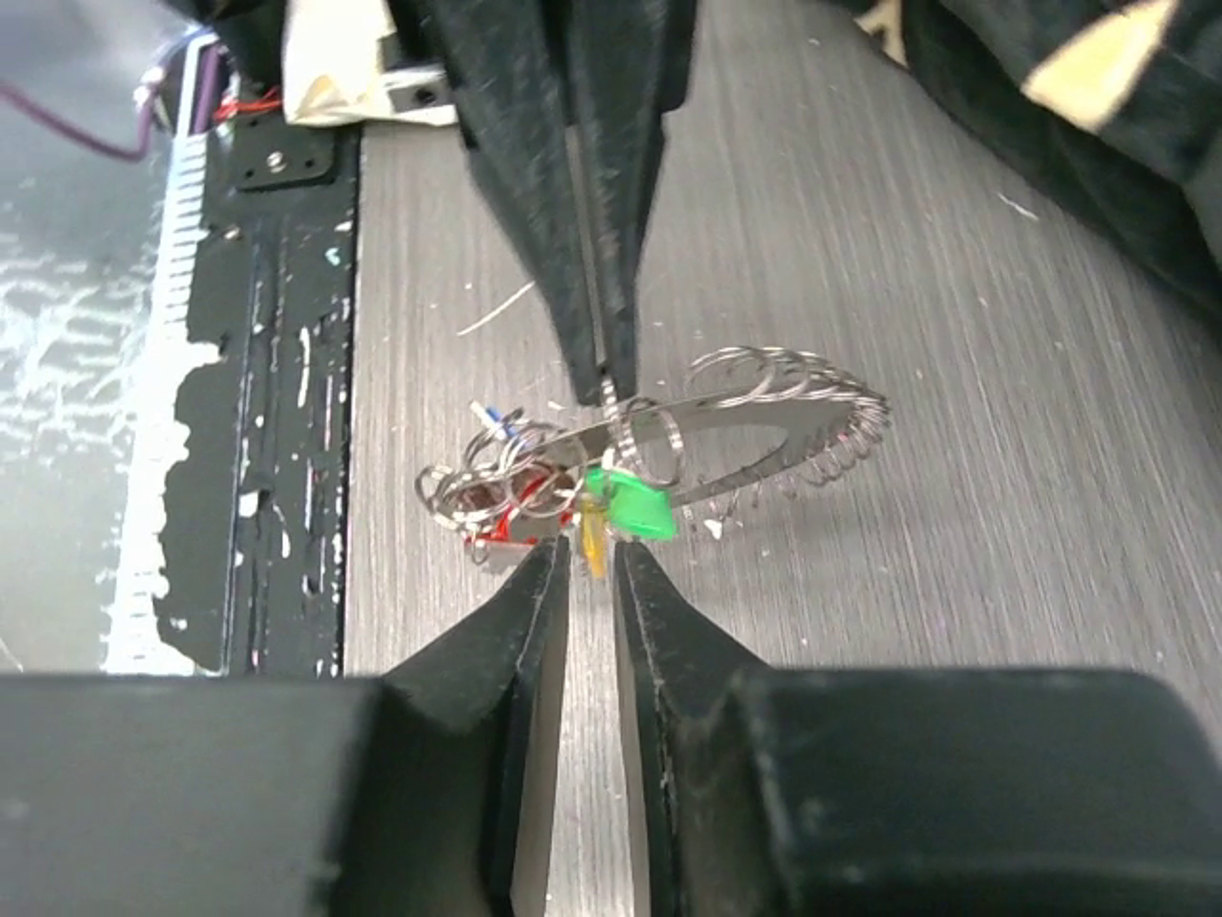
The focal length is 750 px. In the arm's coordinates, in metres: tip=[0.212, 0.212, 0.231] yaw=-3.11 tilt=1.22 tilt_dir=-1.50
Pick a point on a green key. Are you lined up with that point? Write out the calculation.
Green key: at (631, 501)
Where the gripper would land, going straight down: (637, 661)
Gap right in the image ≈ 0.007 m
Gap up in the image ≈ 0.024 m
Image right, in the arm's axes = (cos(yaw), sin(yaw)) = (cos(-3.11), sin(-3.11)) = (-1.000, -0.032)
Image up, in the arm's axes = (-sin(yaw), cos(yaw)) = (0.032, -1.000)
Move = gap right · image right + gap up · image up = 0.007 · (-1.000, -0.032) + 0.024 · (0.032, -1.000) = (-0.006, -0.024) m
Target = tip + move = (0.212, 0.212) + (-0.006, -0.024) = (0.206, 0.188) m
Length of the move = √((-0.006)² + (-0.024)²) = 0.025 m
Lined up (within 0.02 m)? 0.025 ≥ 0.02, so no
